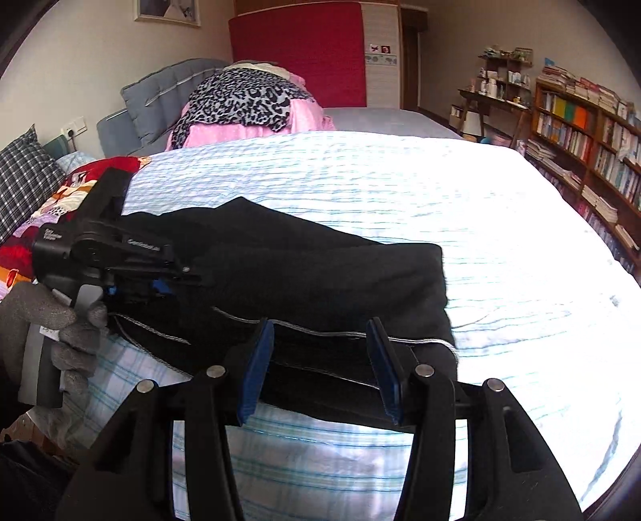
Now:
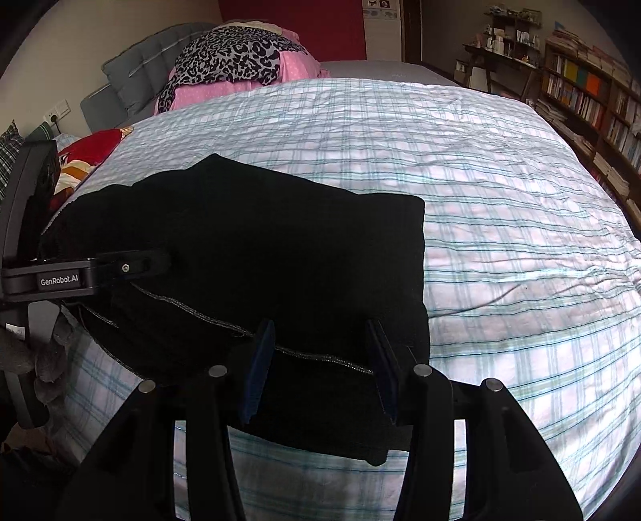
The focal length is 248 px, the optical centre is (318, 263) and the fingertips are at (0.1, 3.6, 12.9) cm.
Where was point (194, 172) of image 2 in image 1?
[222, 211]
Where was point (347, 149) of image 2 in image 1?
[357, 201]
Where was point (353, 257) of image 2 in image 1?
[373, 287]
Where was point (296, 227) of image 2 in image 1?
[327, 264]
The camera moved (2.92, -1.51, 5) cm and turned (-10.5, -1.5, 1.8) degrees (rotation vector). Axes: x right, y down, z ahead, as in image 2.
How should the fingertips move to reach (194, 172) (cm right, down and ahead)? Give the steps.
Match in image 1: (222, 211)
Lens distortion: too large to triangulate
Estimated depth ≈ 27.7 cm
Right of the camera ≈ -16.0 cm
Down from the camera ≈ -11.7 cm
From the fingertips = (right, down, depth) - fingertips = (-16.0, -11.7, 27.7) - (0.1, 3.6, 12.9) = (-16.1, -15.3, 14.8) cm
Between the fingers? no
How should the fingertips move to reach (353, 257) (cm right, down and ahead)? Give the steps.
Match in image 1: (373, 287)
Lens distortion: small
Corrected for the turn = (373, 287) rotated by (10.5, 1.5, -1.8) degrees = (380, 240)
Disparity in x = 380 - 353 = 27 px
Pixels from centre = 380 - 318 = 62 px
Depth = (focal length * move right - pixels from centre * move ahead) / disparity = (248 * 2.92 - 62 * 5) / 27 = (724.16 - 310) / 27 = 414.16 / 27 = 15.3 cm
Right of the camera = (x - centre x) * depth / focal length = (353 - 318) * 15.3 / 248 = 2.2 cm
Down from the camera = (y - centre y) * depth / focal length = (257 - 263) * 15.3 / 248 = -0.4 cm
From the fingertips = (right, down, depth) - fingertips = (2.2, -0.4, 15.3) - (0.1, 3.6, 12.9) = (2.1, -4.0, 2.4) cm
Between the fingers? no
